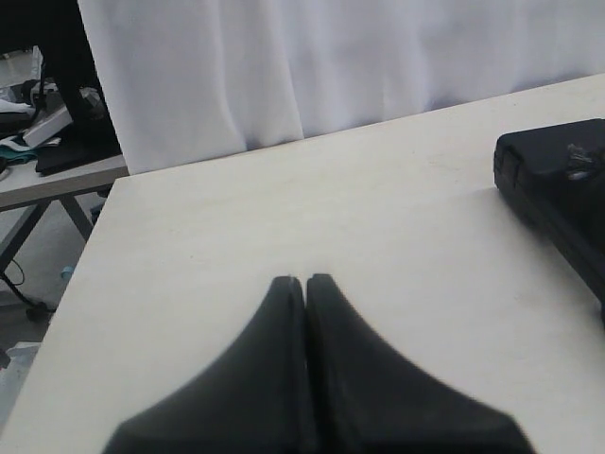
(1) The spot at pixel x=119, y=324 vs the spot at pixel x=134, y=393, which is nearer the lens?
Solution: spot at pixel x=134, y=393
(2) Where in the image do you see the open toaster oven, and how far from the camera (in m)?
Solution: Open toaster oven not visible
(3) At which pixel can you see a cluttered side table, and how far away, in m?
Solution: x=57, y=152, 0.743 metres
